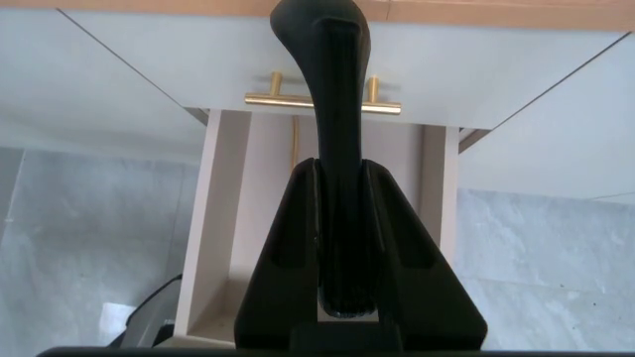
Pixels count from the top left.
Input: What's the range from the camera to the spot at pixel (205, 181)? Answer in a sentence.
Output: It's roughly 463mm from the lens.
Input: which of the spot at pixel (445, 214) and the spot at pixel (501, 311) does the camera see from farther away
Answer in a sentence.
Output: The spot at pixel (501, 311) is further away.
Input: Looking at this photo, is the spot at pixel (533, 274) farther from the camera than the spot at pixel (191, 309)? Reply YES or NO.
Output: YES
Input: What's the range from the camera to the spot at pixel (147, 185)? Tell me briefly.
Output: 1026mm or so.
